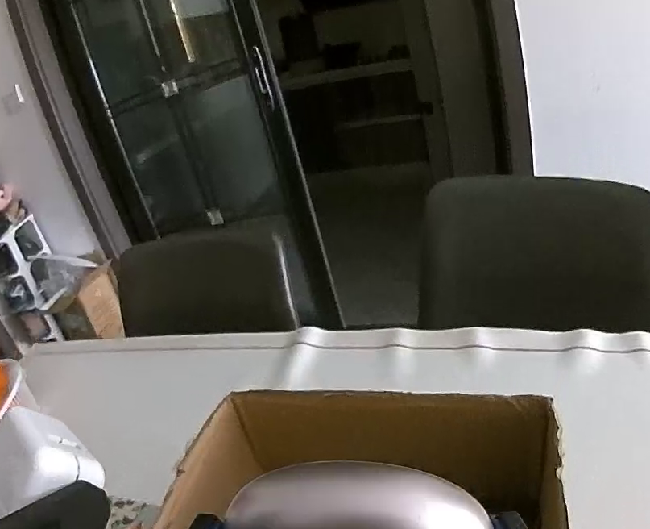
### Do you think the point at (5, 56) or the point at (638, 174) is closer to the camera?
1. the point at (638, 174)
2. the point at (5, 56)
1

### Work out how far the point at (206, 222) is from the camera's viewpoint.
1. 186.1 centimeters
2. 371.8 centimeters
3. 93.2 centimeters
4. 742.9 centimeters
1

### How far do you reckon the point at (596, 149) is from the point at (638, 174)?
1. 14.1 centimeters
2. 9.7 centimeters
1

